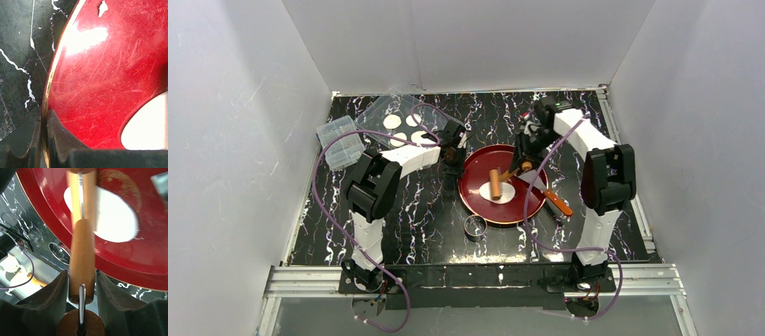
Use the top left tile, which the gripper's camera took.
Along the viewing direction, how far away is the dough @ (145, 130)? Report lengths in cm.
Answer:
19.8
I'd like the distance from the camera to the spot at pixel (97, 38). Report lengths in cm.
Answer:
13.5
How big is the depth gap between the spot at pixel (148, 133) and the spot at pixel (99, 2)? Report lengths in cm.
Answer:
7.6
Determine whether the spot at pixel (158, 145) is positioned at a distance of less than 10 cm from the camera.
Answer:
no
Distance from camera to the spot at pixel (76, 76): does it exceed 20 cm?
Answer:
no
